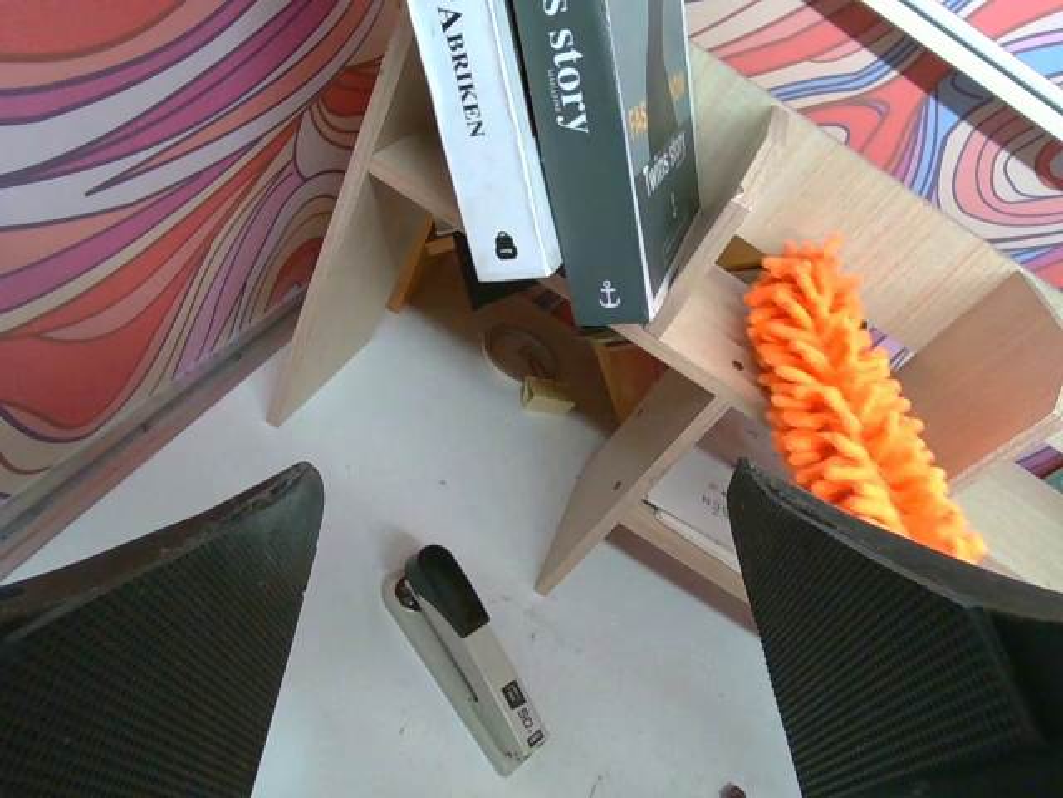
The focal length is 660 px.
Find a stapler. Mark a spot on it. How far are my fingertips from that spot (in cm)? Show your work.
Where the fingertips would meet: pixel (524, 477), depth ≈ 14.9 cm
Stapler: pixel (434, 602), depth ≈ 42.5 cm
Forward = object depth - fingertip depth = 42.5 - 14.9 = 27.6 cm
Right of the fingertips ≈ -6.2 cm
Down from the fingertips ≈ 11.5 cm
Distance = sqrt(forward^2 + right^2 + down^2) = sqrt(27.6^2 + (-6.2)^2 + 11.5^2) = 30.5 cm
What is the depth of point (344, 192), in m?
0.379
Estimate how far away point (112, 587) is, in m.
0.077
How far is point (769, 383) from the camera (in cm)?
36.9
